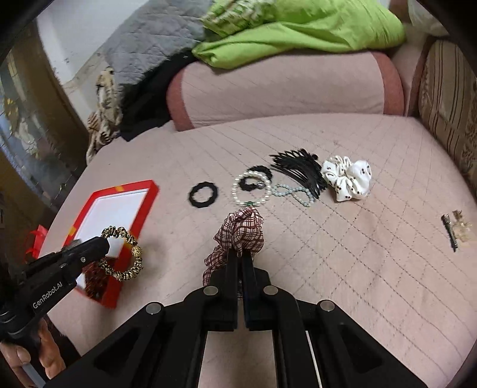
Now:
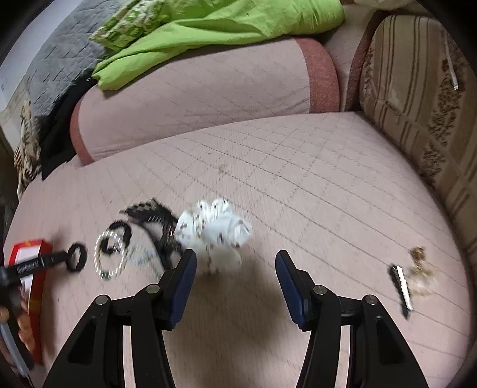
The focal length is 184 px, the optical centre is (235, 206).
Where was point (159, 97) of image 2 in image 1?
[270, 82]
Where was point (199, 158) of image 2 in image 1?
[315, 133]
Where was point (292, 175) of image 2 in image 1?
[382, 153]
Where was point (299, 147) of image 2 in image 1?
[382, 137]
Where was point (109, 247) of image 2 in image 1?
[251, 183]
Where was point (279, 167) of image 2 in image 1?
[373, 147]
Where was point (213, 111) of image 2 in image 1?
[314, 101]
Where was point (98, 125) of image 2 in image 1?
[206, 96]
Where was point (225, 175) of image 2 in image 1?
[339, 146]
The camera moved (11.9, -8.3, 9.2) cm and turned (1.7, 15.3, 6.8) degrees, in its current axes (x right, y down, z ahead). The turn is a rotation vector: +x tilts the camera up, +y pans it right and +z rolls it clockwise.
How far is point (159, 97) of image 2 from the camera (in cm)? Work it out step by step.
Match in image 1: (270, 82)
Lens distortion: too large to triangulate
Depth by eye ≈ 34.2 cm
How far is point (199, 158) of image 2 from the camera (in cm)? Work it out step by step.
Match in image 1: (315, 133)
Lens distortion: too large to triangulate
Depth by eye ≈ 30.2 cm
